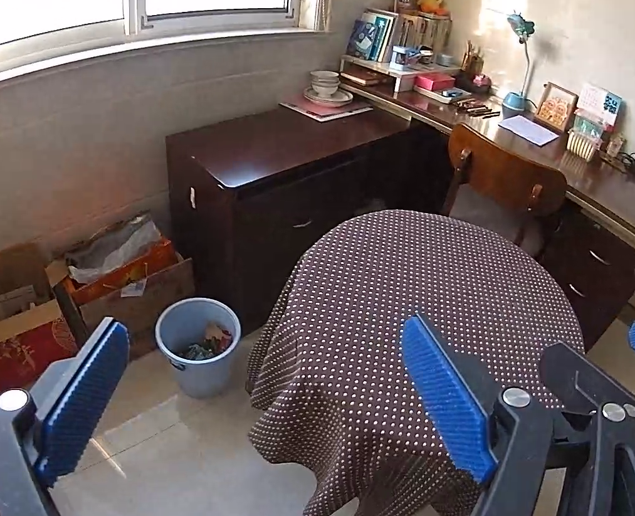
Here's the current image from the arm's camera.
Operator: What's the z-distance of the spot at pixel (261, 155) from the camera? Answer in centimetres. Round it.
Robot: 112
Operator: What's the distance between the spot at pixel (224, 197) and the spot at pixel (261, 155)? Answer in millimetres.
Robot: 204
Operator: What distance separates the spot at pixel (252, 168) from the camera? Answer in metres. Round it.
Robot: 1.05
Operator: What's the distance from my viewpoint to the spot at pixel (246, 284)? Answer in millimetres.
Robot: 1252
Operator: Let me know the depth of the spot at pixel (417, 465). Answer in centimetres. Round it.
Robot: 47
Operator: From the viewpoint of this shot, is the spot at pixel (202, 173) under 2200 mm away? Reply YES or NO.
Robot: YES
